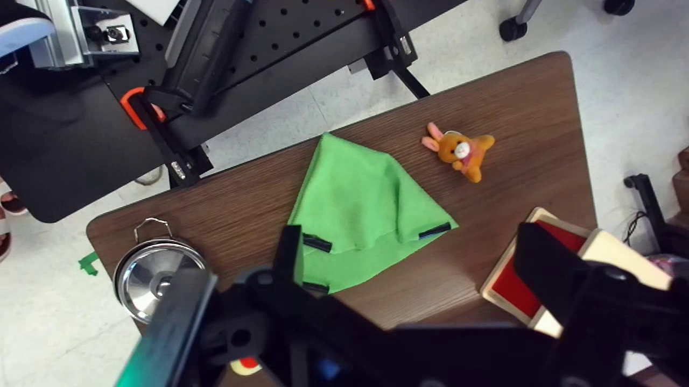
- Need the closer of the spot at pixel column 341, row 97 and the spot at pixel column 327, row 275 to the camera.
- the spot at pixel column 327, row 275
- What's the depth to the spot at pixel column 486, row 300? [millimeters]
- 566 mm
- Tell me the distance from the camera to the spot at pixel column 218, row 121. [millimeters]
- 419 mm
